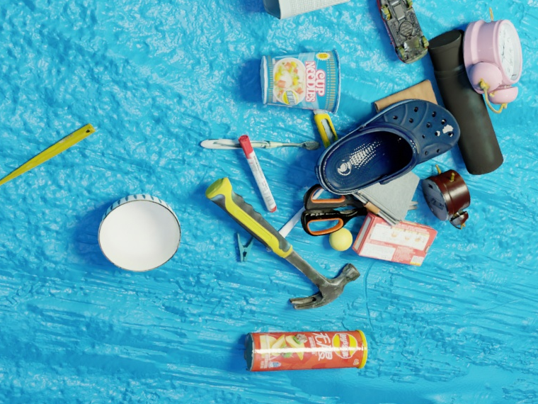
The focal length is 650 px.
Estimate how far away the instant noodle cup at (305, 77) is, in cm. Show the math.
Edge pixels: (261, 81), (340, 81)
True span parallel to the image plane ≈ 11.9 cm
Span in pixels = 340 − 261 = 79 px
Distance = focal length × true span / span in pixels = 650 × 11.9 / 79 = 97.9 cm
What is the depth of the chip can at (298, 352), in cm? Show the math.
Edge pixels: (244, 352), (368, 349)
True span parallel to the image plane ≈ 22.3 cm
Span in pixels = √((368 − 244)² + (352 − 349)²) = 124 px
Distance = focal length × true span / span in pixels = 650 × 22.3 / 124 = 116.9 cm
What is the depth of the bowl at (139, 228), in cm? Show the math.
Edge pixels: (98, 232), (180, 232)
True span parallel to the image plane ≈ 12.5 cm
Span in pixels = 180 − 98 = 82 px
Distance = focal length × true span / span in pixels = 650 × 12.5 / 82 = 99.1 cm
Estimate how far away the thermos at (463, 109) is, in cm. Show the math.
Edge pixels: (442, 33), (486, 173)
True span parallel to the image plane ≈ 24.6 cm
Span in pixels = √((486 − 442)² + (173 − 33)²) = 147 px
Distance = focal length × true span / span in pixels = 650 × 24.6 / 147 = 108.8 cm
